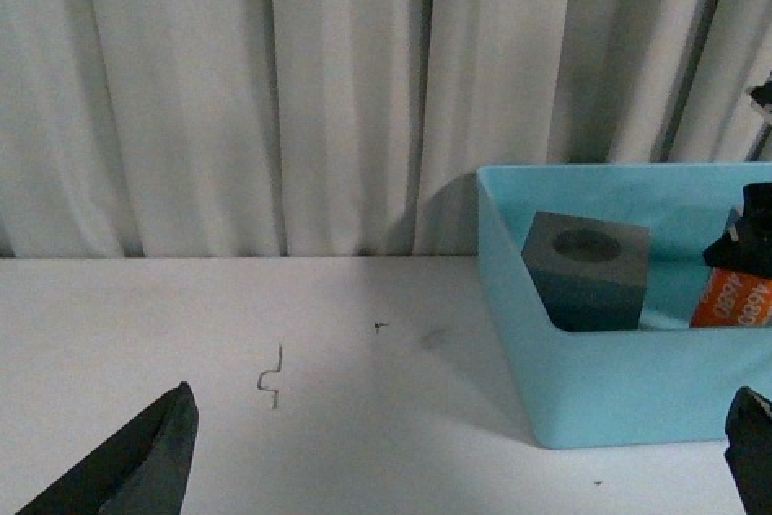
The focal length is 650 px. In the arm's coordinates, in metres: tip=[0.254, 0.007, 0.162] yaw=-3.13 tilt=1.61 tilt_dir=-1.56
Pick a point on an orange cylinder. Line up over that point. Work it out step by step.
Orange cylinder: pixel (745, 297)
Where the gripper would land: below the image
Offset right in the image ≈ 0.227 m
Offset up in the image ≈ 0.277 m
Image right, in the arm's axes = (cos(yaw), sin(yaw)) = (cos(-3.13), sin(-3.13)) = (-1.000, -0.012)
Image up, in the arm's axes = (-sin(yaw), cos(yaw)) = (0.012, -1.000)
Move = offset right × image right + offset up × image up = 0.227 × (-1.000, -0.012) + 0.277 × (0.012, -1.000) = (-0.224, -0.280) m
Goal = tip + move = (0.254, 0.007) + (-0.224, -0.280) = (0.030, -0.273) m
Distance to move = √((-0.224)² + (-0.280)²) = 0.359 m
Lined up before the move (within 0.02 m)? 0.359 ≥ 0.02, so no
